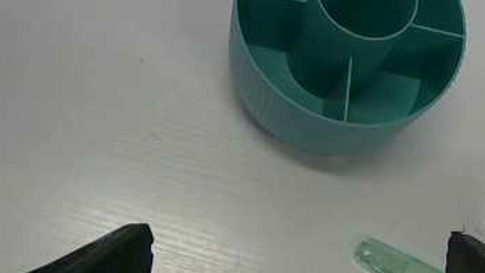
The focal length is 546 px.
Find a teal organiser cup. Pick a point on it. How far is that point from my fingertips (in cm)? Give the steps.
Where the fingertips would meet: at (295, 241), depth ≈ 14.9 cm
Teal organiser cup: at (284, 107), depth ≈ 32.3 cm
Forward = object depth - fingertip depth = 32.3 - 14.9 = 17.4 cm
Right of the fingertips ≈ -1.3 cm
Down from the fingertips ≈ -6.0 cm
Total distance = √(forward² + right² + down²) = √(17.4² + (-1.3)² + (-6.0)²) = 18.5 cm
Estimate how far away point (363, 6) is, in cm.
35.7
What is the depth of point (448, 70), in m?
0.358
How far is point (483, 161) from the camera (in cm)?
43.8
